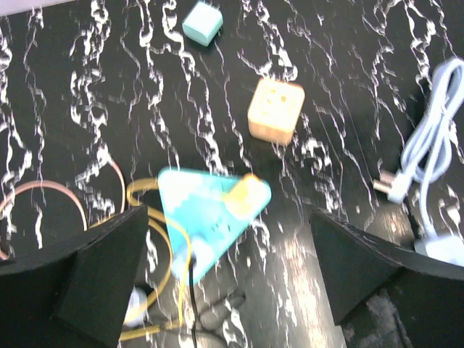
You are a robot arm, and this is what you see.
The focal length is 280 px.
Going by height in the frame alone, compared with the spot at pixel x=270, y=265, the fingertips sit higher.
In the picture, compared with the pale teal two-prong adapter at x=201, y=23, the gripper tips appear lower.
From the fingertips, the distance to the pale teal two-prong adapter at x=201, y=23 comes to 33.9 cm.
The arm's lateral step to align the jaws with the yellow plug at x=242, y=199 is 1.1 cm to the right.
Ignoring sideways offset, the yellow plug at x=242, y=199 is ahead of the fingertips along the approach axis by 8.8 cm.
